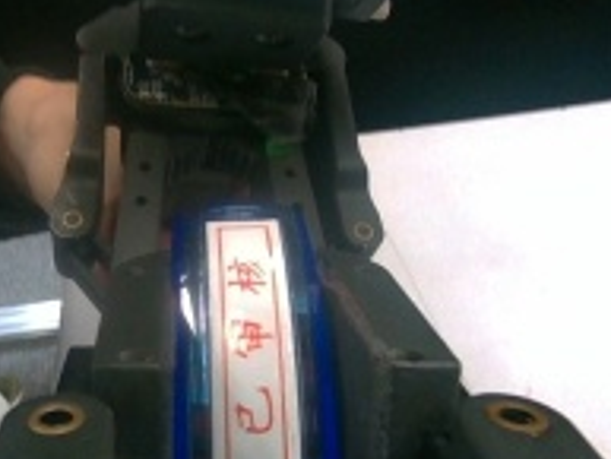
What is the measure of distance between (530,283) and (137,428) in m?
0.353

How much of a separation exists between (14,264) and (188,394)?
61.71 inches

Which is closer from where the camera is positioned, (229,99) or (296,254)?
(296,254)

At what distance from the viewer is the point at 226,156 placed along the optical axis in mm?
182

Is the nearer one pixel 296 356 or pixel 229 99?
pixel 296 356

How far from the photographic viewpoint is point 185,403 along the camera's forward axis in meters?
0.082

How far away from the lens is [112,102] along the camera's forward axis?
171 millimetres

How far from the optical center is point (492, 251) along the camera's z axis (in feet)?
1.386

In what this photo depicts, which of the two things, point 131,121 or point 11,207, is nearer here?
point 131,121

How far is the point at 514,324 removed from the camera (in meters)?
0.371

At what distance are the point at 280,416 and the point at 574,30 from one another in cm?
83.7

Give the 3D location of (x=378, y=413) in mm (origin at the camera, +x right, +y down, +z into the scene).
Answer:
(8, 20, 77)

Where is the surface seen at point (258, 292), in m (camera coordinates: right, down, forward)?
(-0.006, 0.008, 0.089)

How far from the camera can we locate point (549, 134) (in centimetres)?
53.2

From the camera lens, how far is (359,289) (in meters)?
0.092

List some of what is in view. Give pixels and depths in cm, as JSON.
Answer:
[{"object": "blue stamp block", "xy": [251, 400], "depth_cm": 8.3}]

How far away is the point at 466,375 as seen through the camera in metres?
0.342
